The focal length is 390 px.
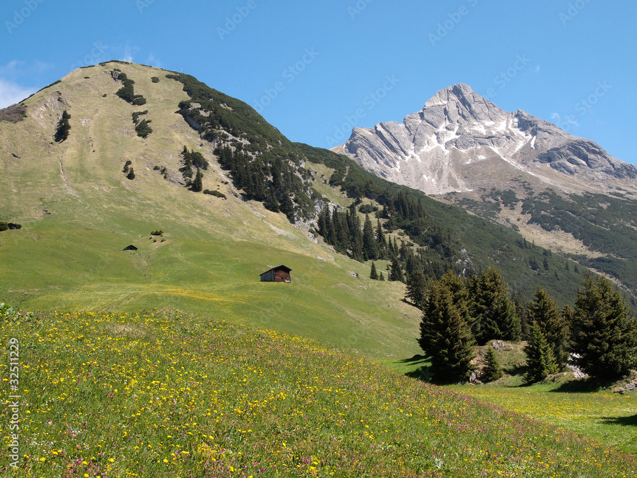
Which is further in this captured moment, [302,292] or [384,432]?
[302,292]

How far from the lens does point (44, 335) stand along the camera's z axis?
1734 centimetres

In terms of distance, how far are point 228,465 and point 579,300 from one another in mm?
45879

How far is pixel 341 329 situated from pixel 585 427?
139 ft

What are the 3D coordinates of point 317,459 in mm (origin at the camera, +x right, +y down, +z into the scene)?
(-27, 6145, 10766)

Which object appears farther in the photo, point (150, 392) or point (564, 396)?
point (564, 396)

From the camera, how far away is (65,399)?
1133cm

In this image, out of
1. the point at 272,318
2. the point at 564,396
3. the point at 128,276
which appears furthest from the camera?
the point at 128,276

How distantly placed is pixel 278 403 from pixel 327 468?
4461 mm

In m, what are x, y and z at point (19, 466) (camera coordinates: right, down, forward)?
(-6.00, 4.57, 7.76)

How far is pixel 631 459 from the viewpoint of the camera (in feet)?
53.1

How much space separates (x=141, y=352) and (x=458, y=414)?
1491 cm

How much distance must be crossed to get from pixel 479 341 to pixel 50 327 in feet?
185

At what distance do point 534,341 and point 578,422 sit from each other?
21.0 meters

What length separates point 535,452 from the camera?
15.0 meters

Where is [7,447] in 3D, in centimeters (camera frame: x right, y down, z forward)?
(-661, 444, 823)

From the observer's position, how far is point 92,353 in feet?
52.5

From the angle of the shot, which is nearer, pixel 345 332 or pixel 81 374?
pixel 81 374

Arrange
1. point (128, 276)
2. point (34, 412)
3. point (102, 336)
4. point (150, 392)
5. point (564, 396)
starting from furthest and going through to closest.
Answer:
point (128, 276)
point (564, 396)
point (102, 336)
point (150, 392)
point (34, 412)

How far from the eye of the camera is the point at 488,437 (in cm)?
1560

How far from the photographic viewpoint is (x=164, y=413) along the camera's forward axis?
11750 mm

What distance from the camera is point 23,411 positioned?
9938mm

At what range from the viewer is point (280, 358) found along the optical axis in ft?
72.4
